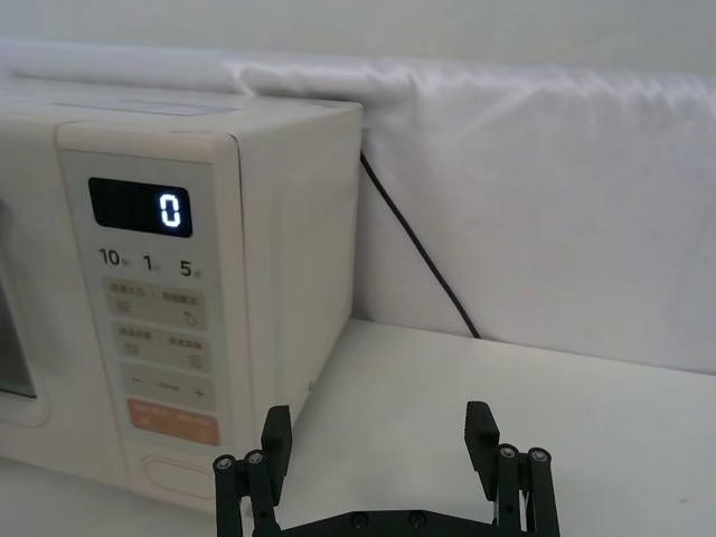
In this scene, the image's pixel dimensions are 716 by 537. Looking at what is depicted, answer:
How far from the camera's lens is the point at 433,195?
46.8 centimetres

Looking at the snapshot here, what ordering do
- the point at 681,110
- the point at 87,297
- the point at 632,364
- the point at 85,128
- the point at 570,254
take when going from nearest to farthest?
1. the point at 85,128
2. the point at 87,297
3. the point at 681,110
4. the point at 570,254
5. the point at 632,364

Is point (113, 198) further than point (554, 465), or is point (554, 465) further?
point (554, 465)

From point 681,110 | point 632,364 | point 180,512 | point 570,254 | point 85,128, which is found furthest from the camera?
point 632,364

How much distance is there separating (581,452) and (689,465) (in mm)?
87

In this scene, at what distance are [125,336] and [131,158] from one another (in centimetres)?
9.9

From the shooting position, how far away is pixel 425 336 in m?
0.530

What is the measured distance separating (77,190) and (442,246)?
0.362 metres

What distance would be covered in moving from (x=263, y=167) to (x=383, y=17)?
401mm

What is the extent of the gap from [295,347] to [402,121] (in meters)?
0.252

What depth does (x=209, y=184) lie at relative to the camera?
19.1 centimetres

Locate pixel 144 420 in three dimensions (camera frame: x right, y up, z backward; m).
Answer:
(-0.130, -0.086, -0.262)

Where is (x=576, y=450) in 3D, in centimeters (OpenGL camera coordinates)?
(18.3, -14.9, -37.3)

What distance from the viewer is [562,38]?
0.496m

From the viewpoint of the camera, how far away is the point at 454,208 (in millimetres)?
468

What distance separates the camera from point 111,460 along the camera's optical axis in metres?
0.286

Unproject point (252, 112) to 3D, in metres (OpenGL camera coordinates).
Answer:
(-0.074, 0.110, -0.296)

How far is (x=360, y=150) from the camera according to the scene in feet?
1.521

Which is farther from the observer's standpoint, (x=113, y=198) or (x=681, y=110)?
(x=681, y=110)

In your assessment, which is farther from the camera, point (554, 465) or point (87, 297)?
point (554, 465)

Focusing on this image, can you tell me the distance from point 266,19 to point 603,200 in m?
0.450

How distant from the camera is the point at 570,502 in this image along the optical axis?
0.325 metres

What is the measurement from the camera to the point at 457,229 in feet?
1.568
